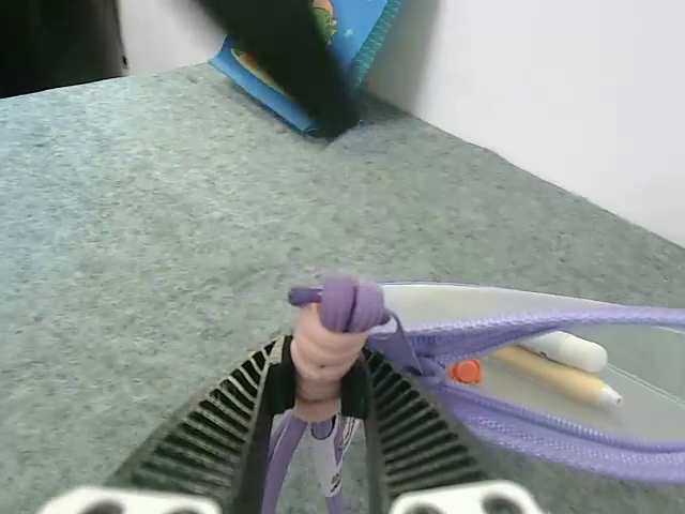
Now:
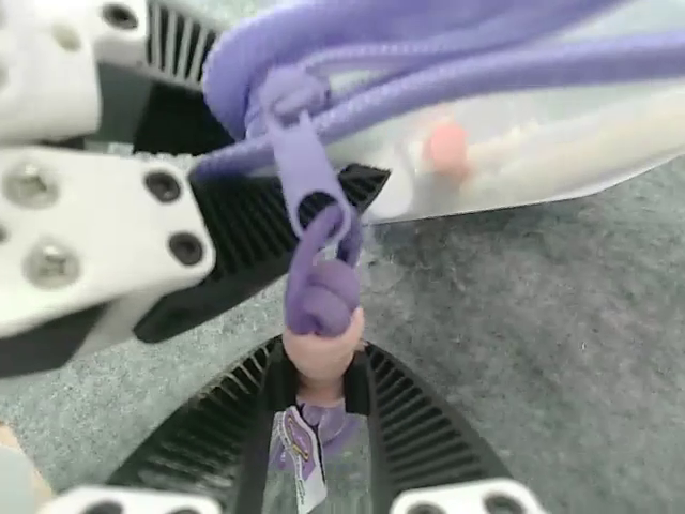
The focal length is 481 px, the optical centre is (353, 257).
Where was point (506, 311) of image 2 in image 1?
hidden
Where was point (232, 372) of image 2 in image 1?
on the gripper
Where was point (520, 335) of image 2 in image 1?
hidden
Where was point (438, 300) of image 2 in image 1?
hidden
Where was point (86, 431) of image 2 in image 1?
out of view
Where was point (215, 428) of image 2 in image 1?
on the gripper
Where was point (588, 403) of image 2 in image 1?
out of view
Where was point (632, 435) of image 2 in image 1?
out of view
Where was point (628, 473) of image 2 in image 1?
out of view
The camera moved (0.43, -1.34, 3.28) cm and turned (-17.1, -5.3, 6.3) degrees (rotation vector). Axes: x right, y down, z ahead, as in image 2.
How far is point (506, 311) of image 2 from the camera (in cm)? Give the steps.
Match in image 1: hidden, so can't triangulate
Depth by eye ≈ 23.5 cm
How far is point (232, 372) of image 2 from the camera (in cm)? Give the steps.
Match in image 1: it moves with the camera, so can't triangulate
Depth by eye ≈ 11.2 cm
